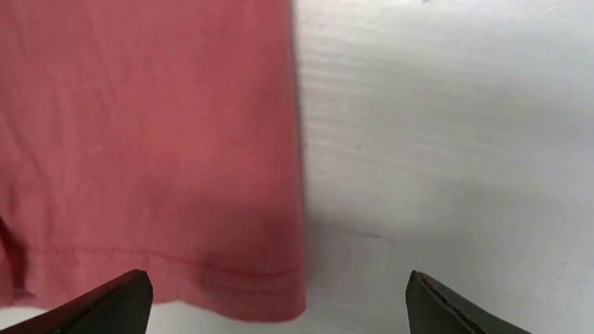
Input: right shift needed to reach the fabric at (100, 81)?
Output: no
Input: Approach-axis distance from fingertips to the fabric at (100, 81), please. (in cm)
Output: about 7.0 centimeters
